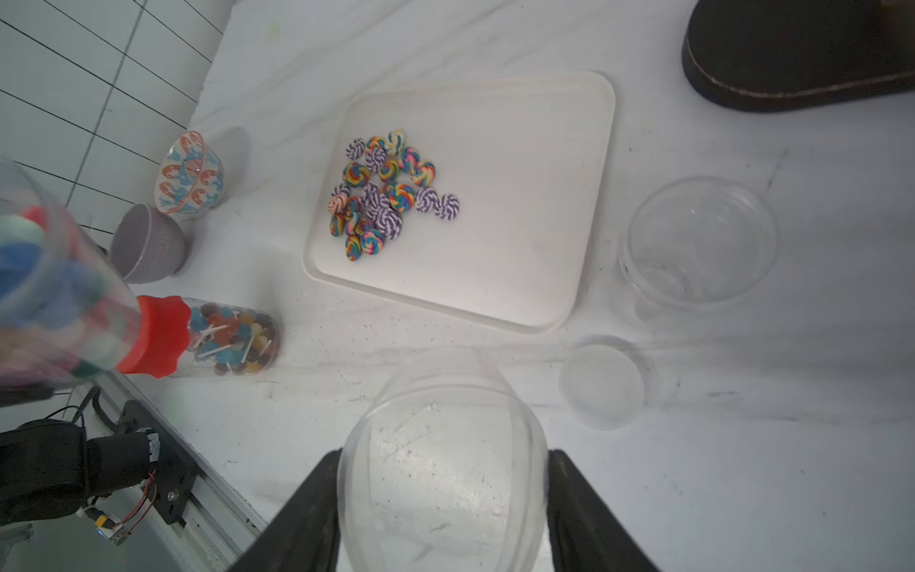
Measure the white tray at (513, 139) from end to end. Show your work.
True span ≈ 22.5 cm
Opposite edges: (431, 308), (487, 81)
Apparent span = √((487 - 431)² + (308 - 81)²) = 234 px
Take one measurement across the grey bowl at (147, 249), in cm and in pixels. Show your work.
True span ≈ 11.7 cm
Opposite edges: (115, 231), (179, 267)
Apparent span = √((179 - 115)² + (267 - 231)²) = 73 px
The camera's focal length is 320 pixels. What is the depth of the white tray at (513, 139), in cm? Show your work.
Depth = focal length · true span / apparent span = 320 · 22.5 / 234 = 30.8 cm
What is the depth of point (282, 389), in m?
0.37
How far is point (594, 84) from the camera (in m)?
0.28
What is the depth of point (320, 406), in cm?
34.1
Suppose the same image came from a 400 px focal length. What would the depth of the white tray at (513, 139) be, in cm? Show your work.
Depth = focal length · true span / apparent span = 400 · 22.5 / 234 = 38.5 cm
